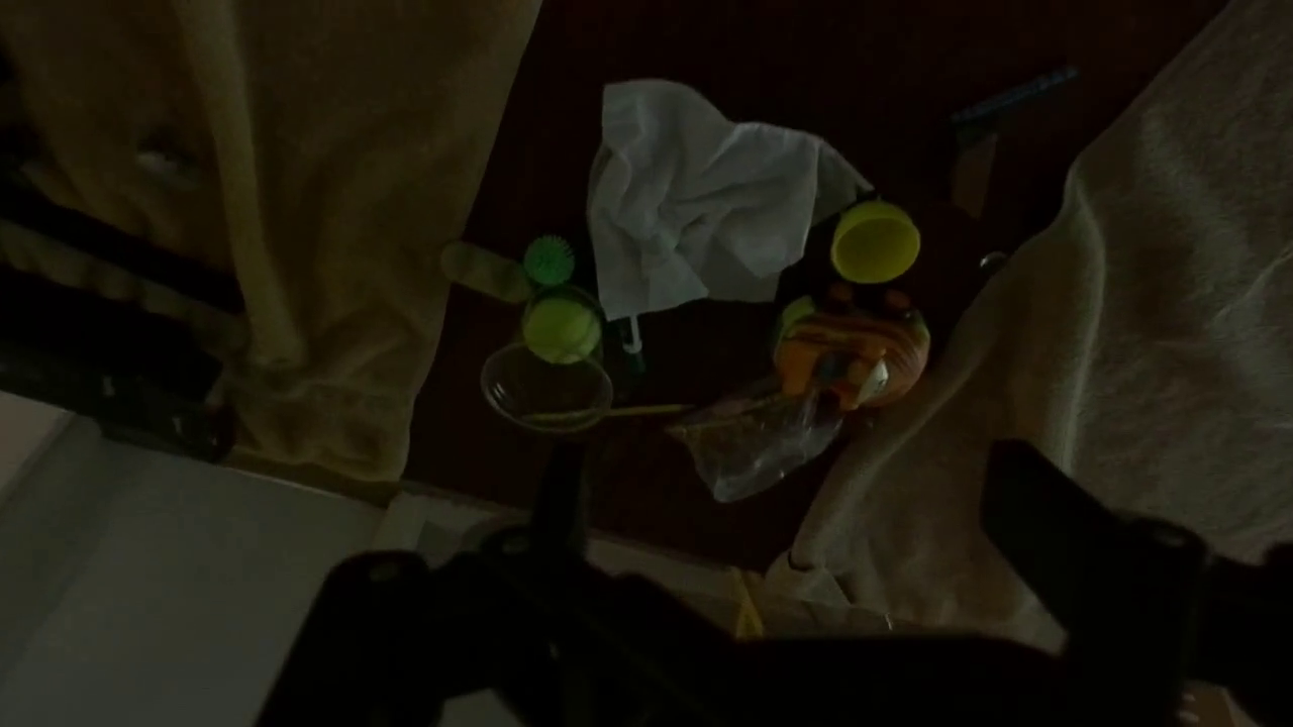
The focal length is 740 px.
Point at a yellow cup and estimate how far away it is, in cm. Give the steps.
Pixel: (876, 242)
Edges: (862, 284), (889, 203)
Apparent size = √((889 − 862)² + (284 − 203)²) = 85 px
Real size ≈ 6.2 cm
Depth = focal length × real size ÷ apparent size = 740 × 6.2 ÷ 85 = 54.0 cm
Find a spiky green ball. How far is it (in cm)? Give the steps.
Pixel: (551, 260)
Edges: (522, 262), (575, 262)
Apparent size = 575 − 522 = 53 px
Real size ≈ 3.9 cm
Depth = focal length × real size ÷ apparent size = 740 × 3.9 ÷ 53 = 54.5 cm
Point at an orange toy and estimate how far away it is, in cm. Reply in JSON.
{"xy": [854, 347], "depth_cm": 55.8}
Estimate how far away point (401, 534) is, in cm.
194.6
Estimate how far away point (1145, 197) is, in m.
0.49
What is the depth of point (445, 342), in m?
0.65
